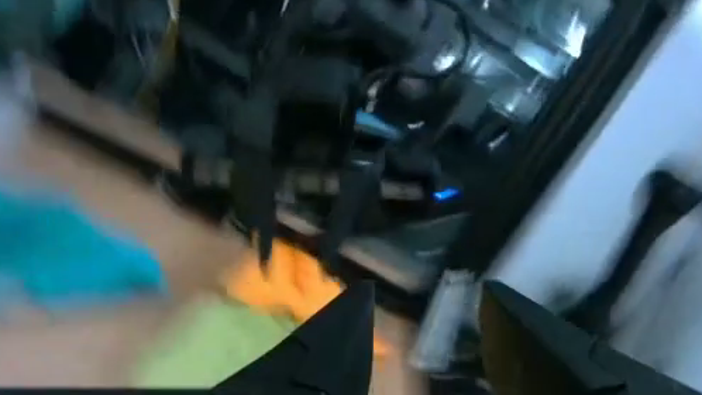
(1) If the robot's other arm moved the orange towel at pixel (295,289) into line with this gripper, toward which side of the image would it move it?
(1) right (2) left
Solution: (1) right
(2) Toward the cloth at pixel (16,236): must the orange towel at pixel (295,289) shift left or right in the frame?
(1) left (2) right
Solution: (1) left
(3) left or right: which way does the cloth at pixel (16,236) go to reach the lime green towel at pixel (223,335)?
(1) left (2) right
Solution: (2) right
